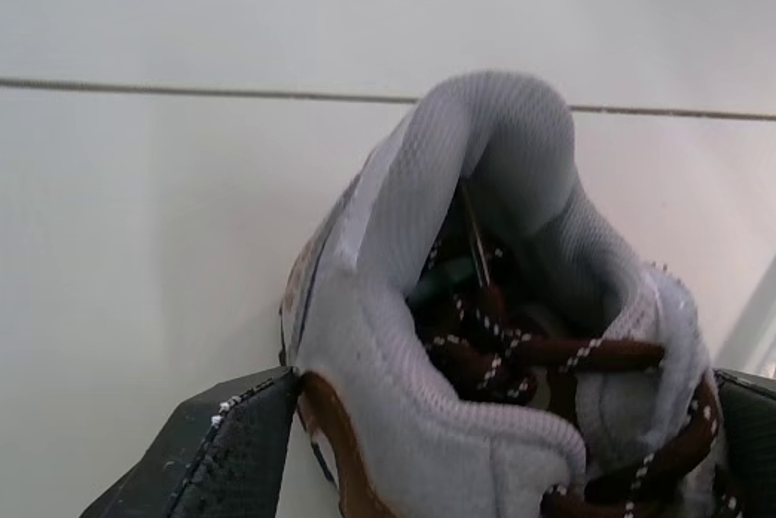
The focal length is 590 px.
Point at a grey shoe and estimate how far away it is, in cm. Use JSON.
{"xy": [512, 419], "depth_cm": 7.9}
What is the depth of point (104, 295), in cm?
13.0
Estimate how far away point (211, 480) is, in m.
0.07
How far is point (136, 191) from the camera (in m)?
0.14
